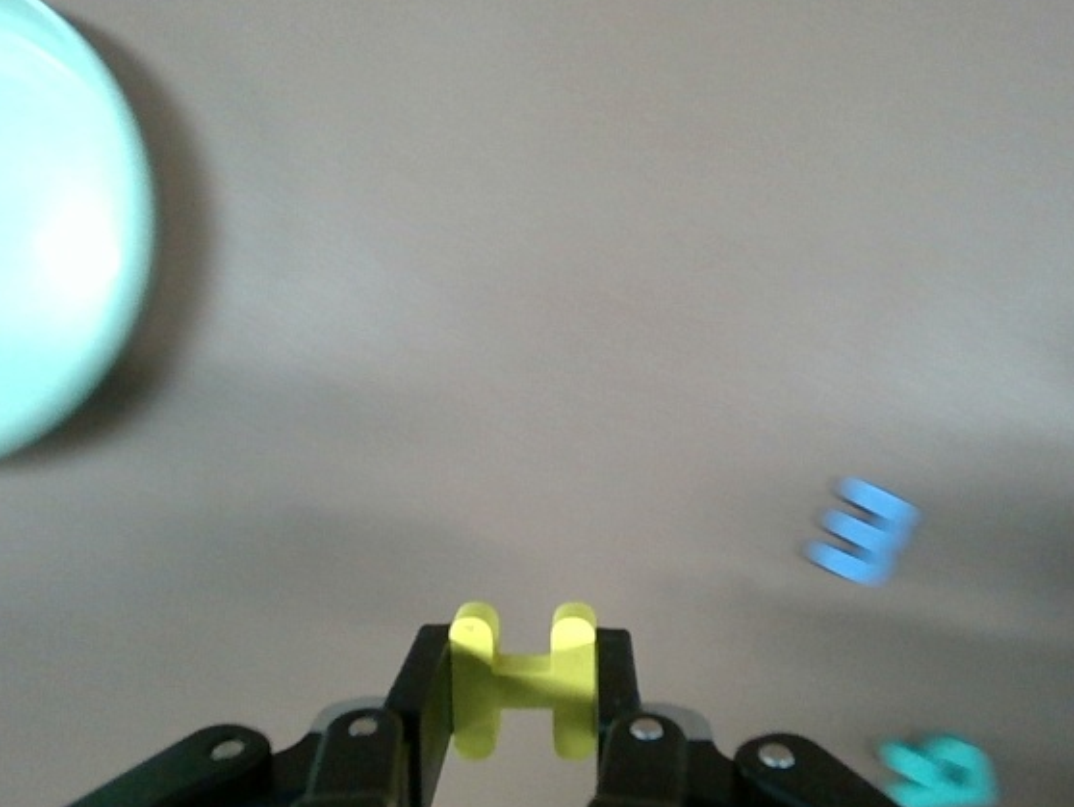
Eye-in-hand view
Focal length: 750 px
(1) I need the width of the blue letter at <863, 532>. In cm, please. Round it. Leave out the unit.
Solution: 3
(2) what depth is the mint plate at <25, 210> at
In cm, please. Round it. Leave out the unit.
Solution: 30
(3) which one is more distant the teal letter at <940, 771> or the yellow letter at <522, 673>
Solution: teal letter
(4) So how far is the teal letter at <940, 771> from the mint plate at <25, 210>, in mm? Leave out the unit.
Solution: 427
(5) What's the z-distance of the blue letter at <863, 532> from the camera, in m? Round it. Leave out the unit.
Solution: 0.28
